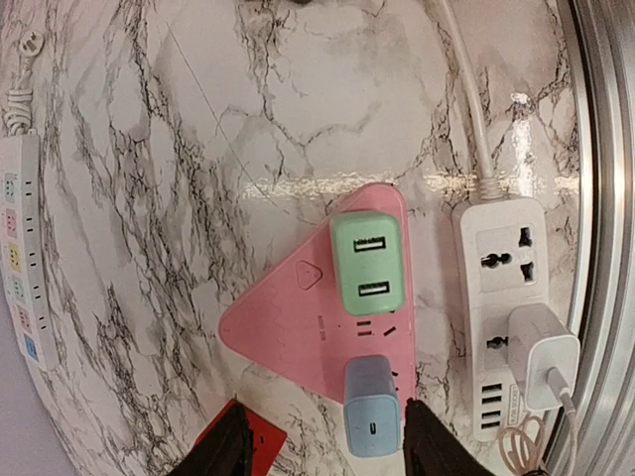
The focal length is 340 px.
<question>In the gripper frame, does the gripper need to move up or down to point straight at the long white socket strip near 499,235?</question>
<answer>For pointing at the long white socket strip near 499,235, the required vertical shift in the gripper frame is up.</answer>
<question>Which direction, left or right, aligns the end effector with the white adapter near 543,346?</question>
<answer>The answer is right.</answer>
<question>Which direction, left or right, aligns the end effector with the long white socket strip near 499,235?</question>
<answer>The answer is right.</answer>
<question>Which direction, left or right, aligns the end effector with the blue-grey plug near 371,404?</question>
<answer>The answer is right.</answer>
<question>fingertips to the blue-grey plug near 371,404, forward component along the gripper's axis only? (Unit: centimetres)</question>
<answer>3.9 centimetres or so.</answer>
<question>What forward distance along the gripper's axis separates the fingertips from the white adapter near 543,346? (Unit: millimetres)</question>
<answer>The white adapter near 543,346: 31 millimetres.</answer>
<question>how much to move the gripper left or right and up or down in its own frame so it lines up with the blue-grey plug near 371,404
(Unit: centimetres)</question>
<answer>Aligning the claw with the blue-grey plug near 371,404 in the end effector's frame takes 2.1 centimetres right and 4.2 centimetres down.</answer>
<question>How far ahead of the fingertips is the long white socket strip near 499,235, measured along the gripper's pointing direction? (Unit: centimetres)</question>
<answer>The long white socket strip near 499,235 is 8.5 centimetres ahead.</answer>
